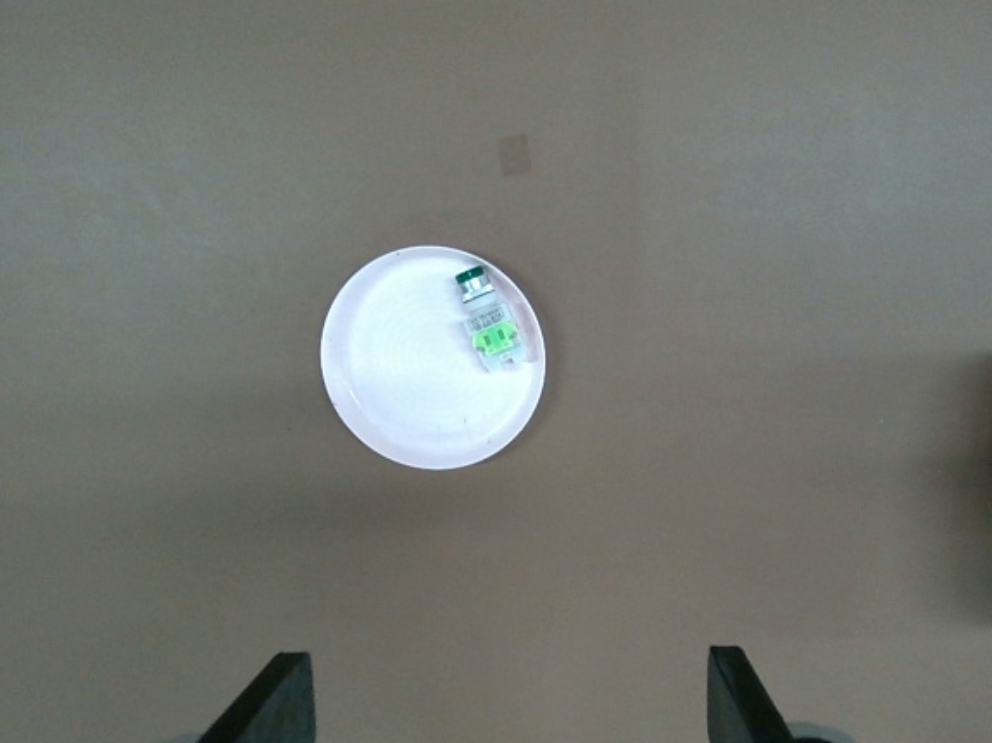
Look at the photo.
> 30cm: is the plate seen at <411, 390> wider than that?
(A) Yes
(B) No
(B) No
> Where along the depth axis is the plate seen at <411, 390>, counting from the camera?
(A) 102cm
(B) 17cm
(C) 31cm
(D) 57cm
(D) 57cm
